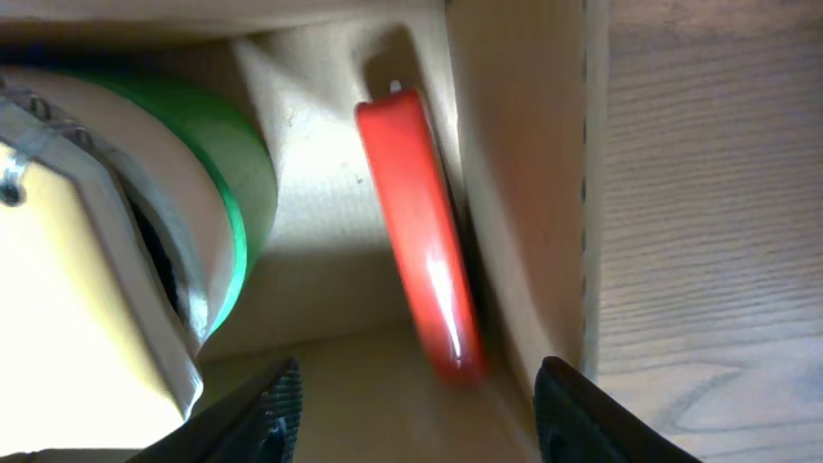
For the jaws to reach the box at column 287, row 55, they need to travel 4.4 centimeters to the left, 6.4 centimeters up and 8.7 centimeters forward.
